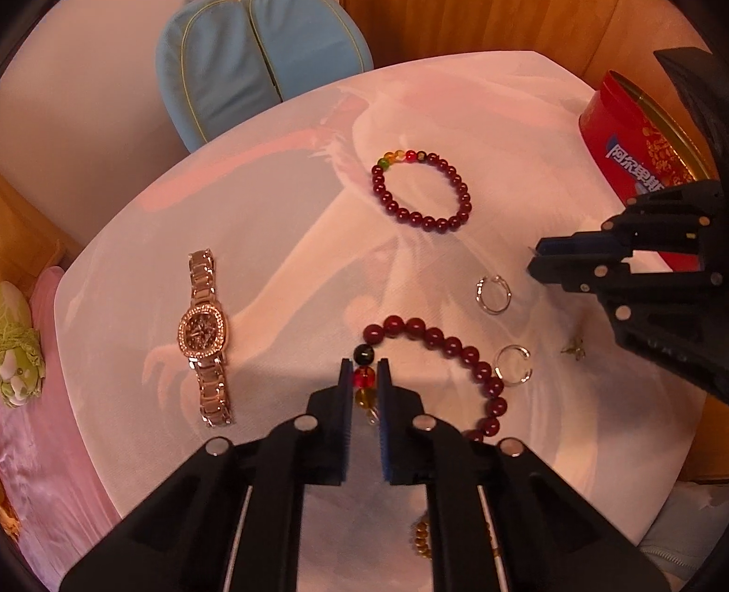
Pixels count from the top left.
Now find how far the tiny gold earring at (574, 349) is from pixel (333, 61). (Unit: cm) 62.6cm.
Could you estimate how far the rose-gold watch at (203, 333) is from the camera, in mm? 126mm.
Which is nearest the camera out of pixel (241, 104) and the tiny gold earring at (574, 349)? The tiny gold earring at (574, 349).
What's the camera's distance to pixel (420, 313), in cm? 13.9cm.
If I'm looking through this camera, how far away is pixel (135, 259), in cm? 14.8cm.
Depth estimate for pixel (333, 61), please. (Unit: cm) 43.8cm.
